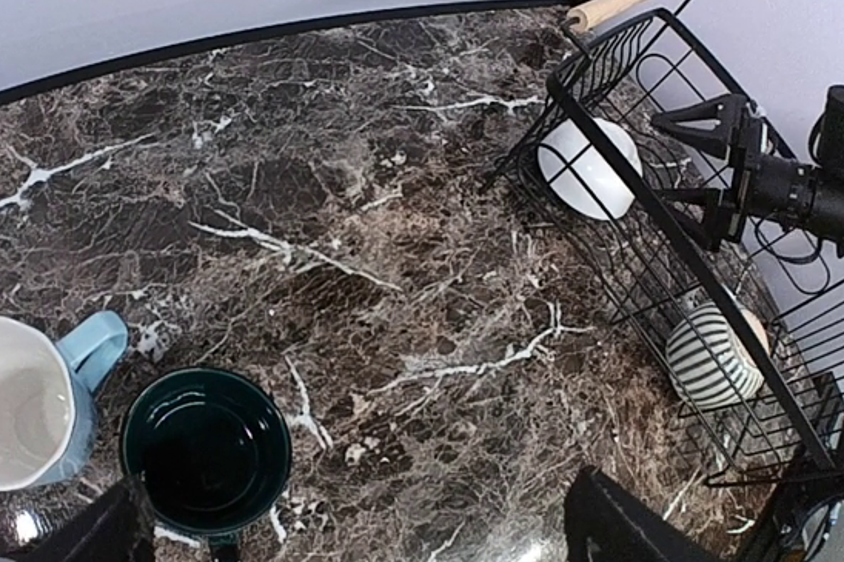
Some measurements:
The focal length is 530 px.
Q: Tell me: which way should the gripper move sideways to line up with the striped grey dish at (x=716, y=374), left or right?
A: right
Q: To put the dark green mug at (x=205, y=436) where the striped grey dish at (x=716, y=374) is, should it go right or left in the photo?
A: right
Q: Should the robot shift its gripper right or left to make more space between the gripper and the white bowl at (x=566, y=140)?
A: left
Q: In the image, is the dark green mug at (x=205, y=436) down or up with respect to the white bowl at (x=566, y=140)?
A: down
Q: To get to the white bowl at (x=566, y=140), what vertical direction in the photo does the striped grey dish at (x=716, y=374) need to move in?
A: up
